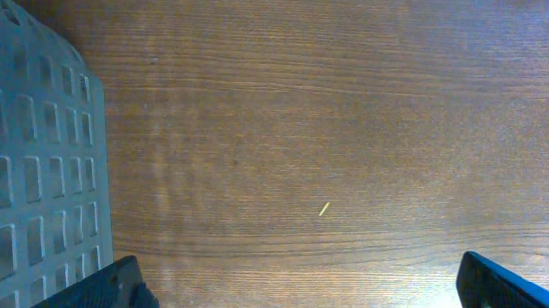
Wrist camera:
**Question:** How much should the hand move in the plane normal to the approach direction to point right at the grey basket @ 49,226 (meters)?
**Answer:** left: 0.17 m, down: 0.06 m

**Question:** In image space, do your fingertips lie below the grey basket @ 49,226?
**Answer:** yes

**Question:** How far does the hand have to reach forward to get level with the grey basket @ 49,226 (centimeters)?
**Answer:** about 10 cm

